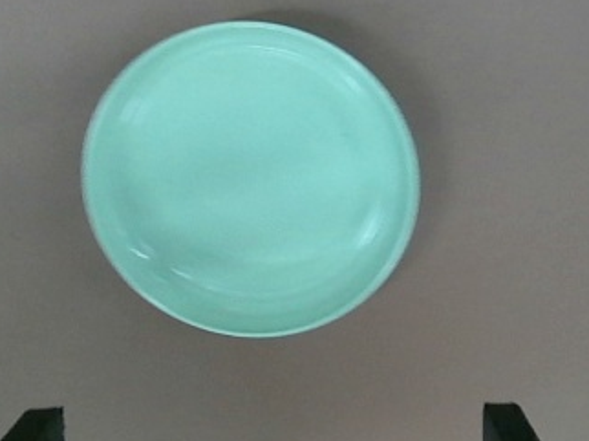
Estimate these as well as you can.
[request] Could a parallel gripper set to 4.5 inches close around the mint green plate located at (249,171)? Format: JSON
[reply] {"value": false}
